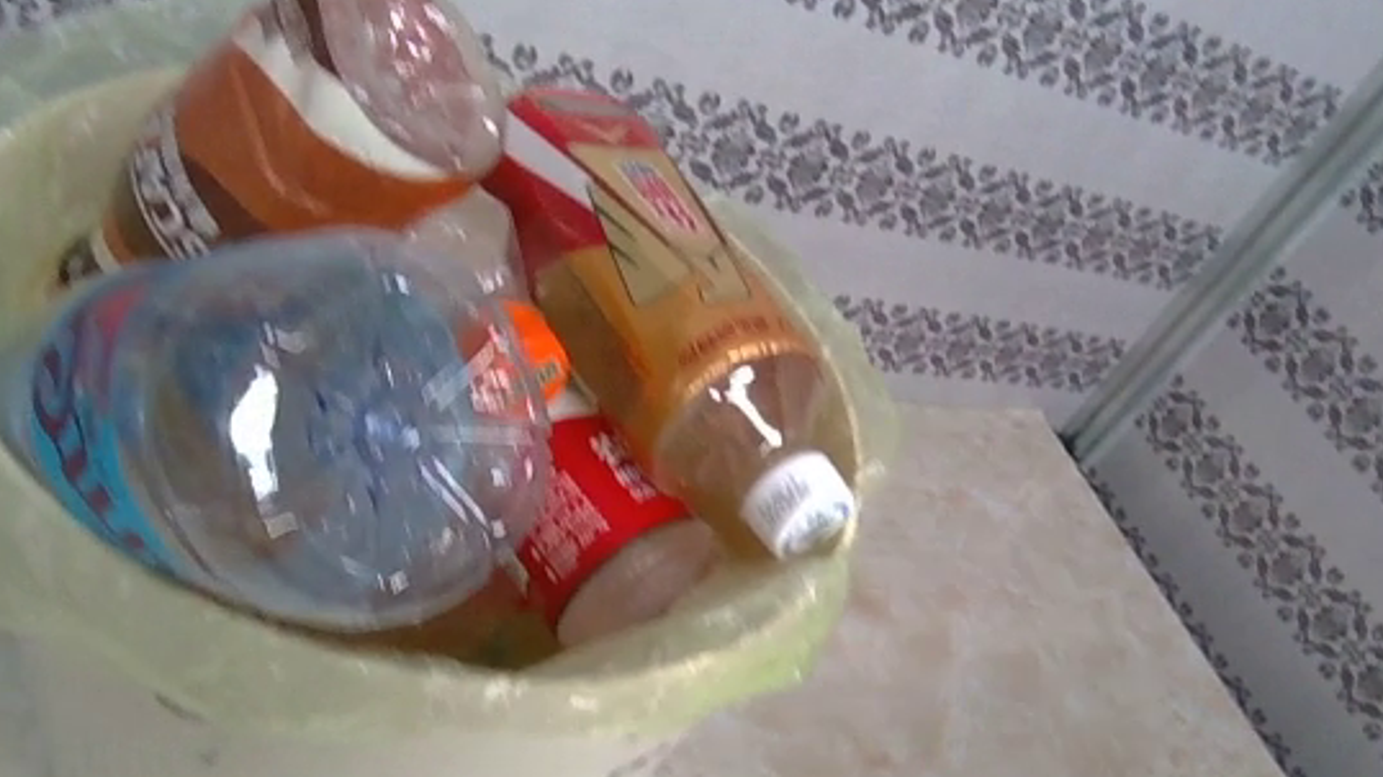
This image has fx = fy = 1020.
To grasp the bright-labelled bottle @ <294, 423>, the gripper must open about 0.067 meters.
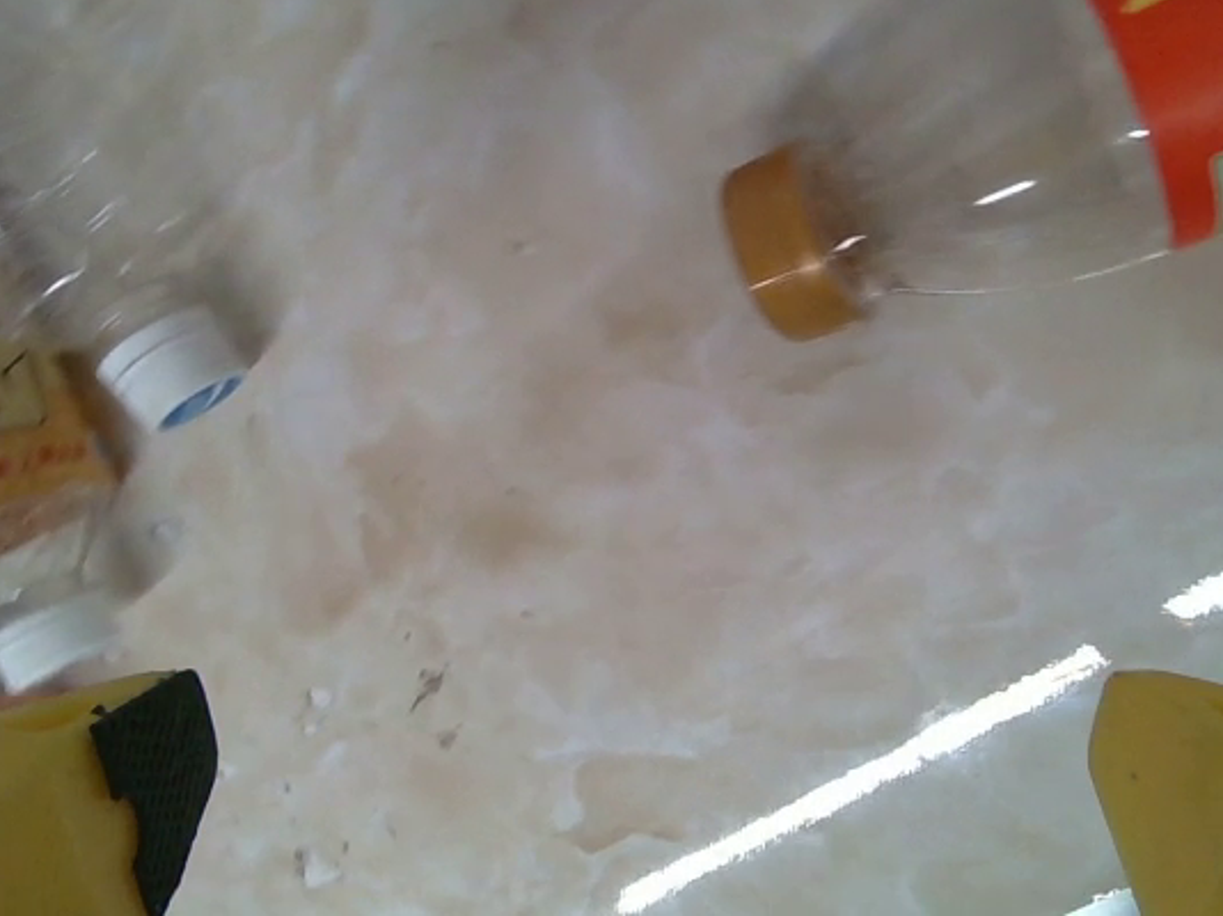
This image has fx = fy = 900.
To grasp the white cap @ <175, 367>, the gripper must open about 0.030 meters.
